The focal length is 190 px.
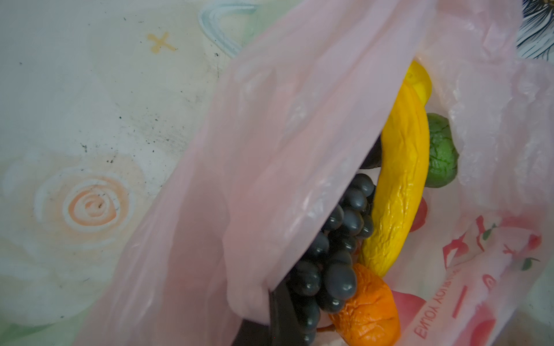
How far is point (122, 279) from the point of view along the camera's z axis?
12.5 centimetres

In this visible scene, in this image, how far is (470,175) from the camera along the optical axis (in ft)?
0.572

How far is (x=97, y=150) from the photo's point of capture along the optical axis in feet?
0.454

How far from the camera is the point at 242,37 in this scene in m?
0.203

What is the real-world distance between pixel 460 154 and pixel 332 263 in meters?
0.156

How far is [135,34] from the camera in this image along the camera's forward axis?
167mm

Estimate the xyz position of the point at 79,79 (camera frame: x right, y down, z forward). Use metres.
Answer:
(-0.143, -0.061, 0.145)

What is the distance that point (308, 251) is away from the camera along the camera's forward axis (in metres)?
0.118

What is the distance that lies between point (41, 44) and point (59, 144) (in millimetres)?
76

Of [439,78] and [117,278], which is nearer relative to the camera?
[117,278]

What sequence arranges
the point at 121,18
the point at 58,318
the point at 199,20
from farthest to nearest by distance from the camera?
the point at 199,20 > the point at 121,18 > the point at 58,318

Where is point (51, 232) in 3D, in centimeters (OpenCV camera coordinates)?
(-13.6, 3.8, 12.1)

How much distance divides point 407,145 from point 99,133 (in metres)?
0.224

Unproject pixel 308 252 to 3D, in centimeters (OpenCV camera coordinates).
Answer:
(2.3, 4.8, 11.8)

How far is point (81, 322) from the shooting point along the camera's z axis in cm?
11.6

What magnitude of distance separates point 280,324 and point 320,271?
0.196 ft

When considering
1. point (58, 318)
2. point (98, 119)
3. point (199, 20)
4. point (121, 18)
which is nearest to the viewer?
point (58, 318)

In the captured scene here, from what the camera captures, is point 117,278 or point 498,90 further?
point 498,90

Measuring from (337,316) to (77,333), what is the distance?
0.518 feet

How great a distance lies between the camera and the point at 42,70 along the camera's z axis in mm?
139

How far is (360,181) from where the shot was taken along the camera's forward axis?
0.480 ft

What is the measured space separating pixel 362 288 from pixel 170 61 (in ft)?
0.738

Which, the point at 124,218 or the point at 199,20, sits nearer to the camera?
the point at 124,218
